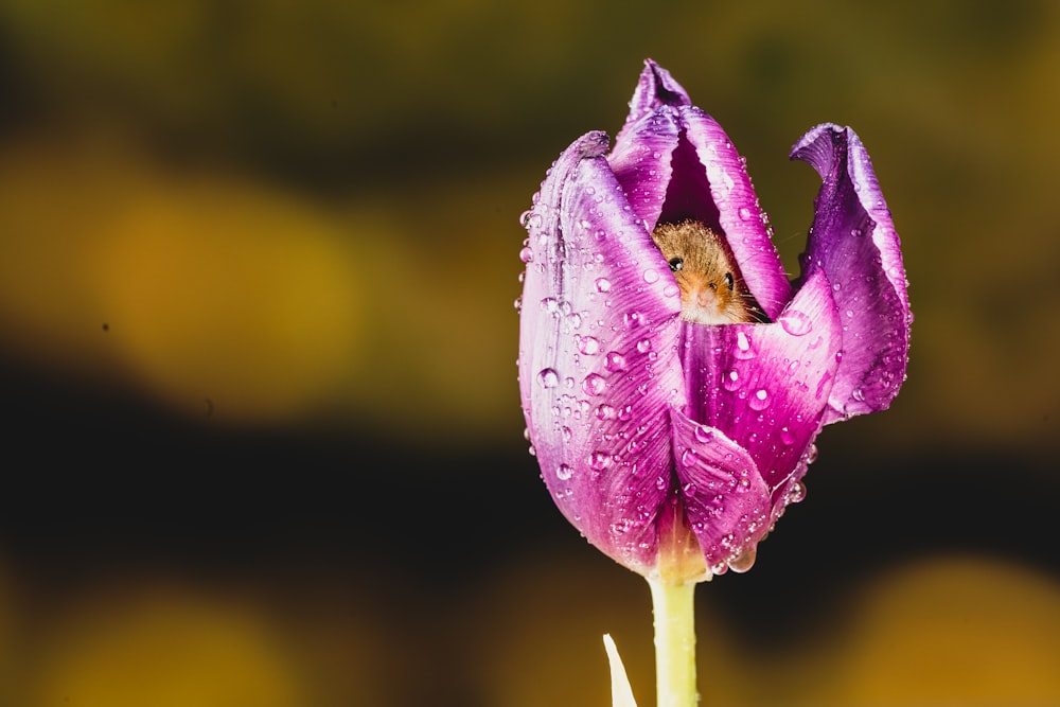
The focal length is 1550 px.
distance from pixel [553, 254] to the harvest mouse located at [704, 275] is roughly 2.2 cm
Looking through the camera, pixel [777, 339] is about 20.6 cm away.
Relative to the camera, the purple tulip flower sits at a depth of 20.5 cm.
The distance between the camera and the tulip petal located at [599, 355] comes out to 20.4 cm.
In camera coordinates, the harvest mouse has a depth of 21.7 cm.
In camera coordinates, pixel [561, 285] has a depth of 20.8 cm.
